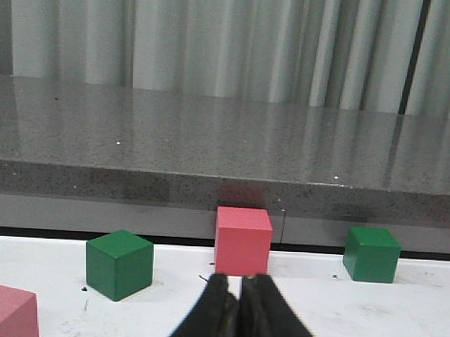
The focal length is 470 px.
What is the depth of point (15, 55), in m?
1.082
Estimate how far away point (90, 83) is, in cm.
110.0
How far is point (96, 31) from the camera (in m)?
1.081
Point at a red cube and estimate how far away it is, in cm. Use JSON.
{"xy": [243, 241], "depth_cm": 51.2}
